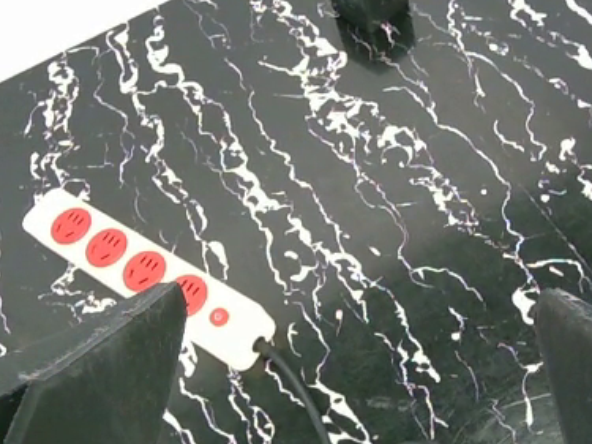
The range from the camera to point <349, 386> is 44.2 centimetres.
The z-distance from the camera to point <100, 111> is 65.2 centimetres.
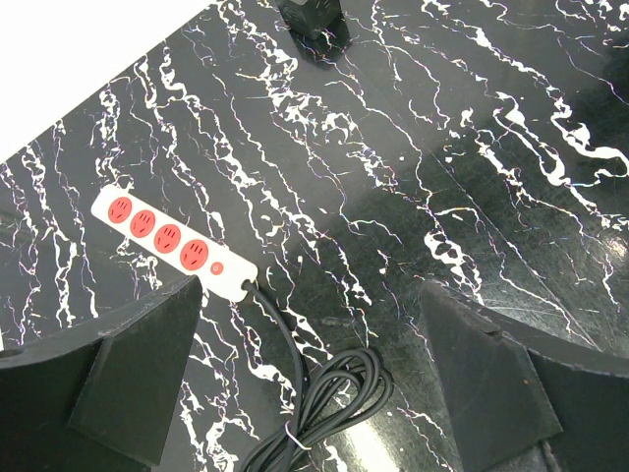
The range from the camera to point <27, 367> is 6.1 centimetres.
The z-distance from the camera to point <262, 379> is 38.9 centimetres.
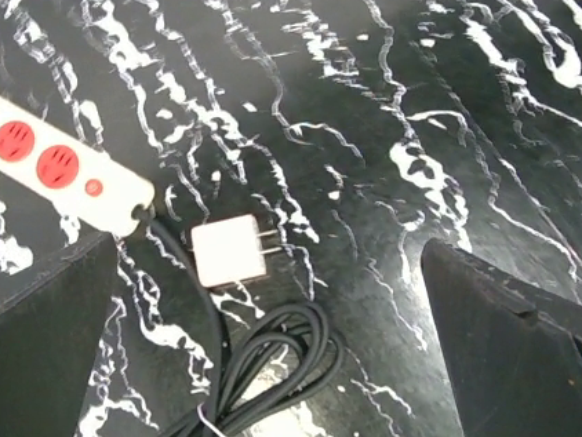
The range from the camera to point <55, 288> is 11.0 centimetres.
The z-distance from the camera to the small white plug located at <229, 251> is 36.9 centimetres.
